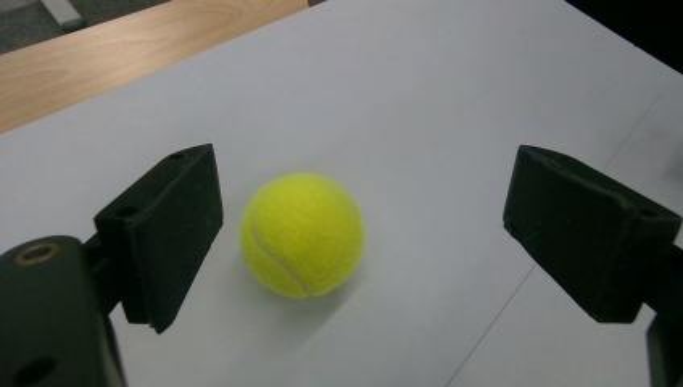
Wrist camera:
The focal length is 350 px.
<question>Give your best guess for how wide the yellow tennis ball is.</question>
<answer>I'd say 6 centimetres.</answer>
<question>distance from camera to the yellow tennis ball?</question>
<answer>Its depth is about 16 centimetres.</answer>
